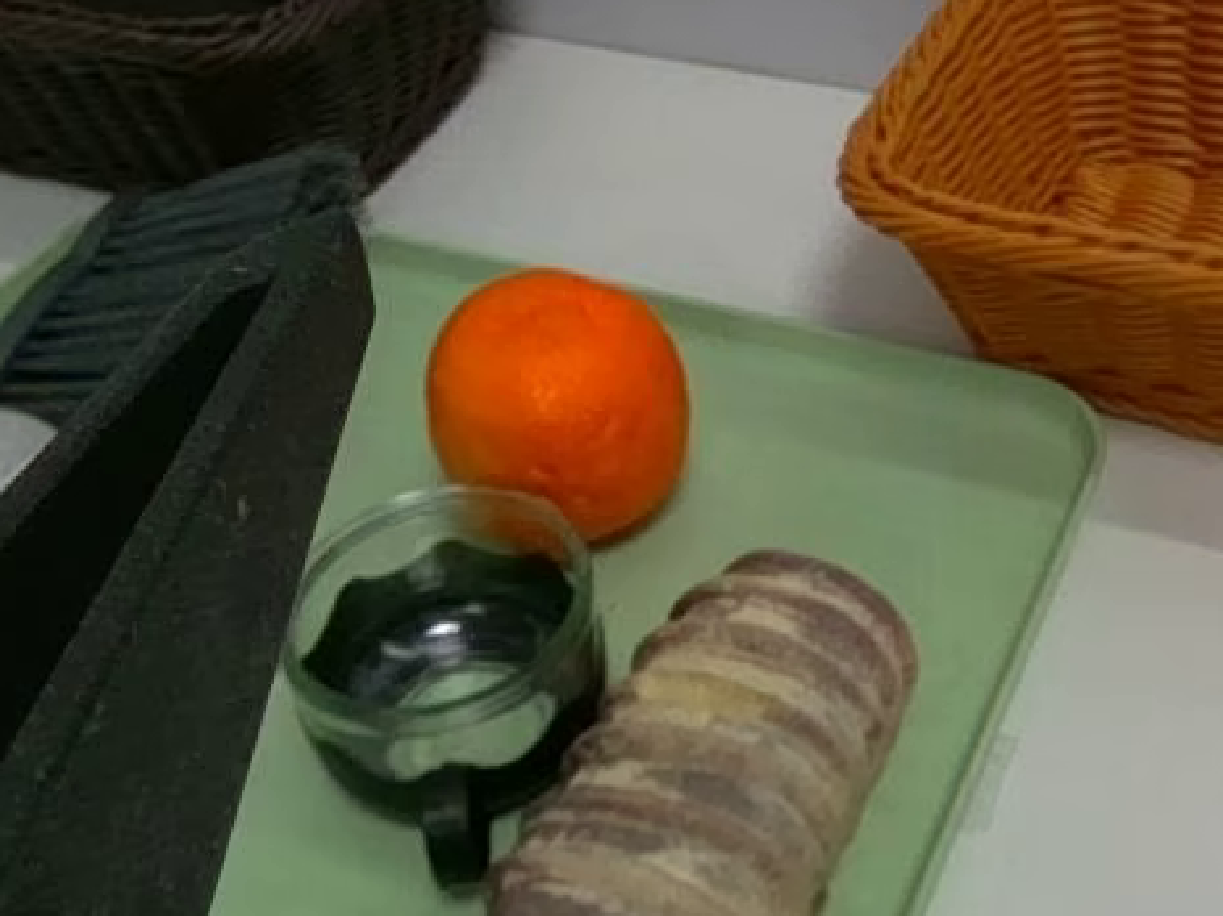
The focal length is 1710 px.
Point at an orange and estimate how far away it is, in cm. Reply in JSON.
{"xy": [558, 401], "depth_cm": 44.7}
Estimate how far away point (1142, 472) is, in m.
0.499
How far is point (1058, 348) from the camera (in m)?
0.516
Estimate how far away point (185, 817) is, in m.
0.087
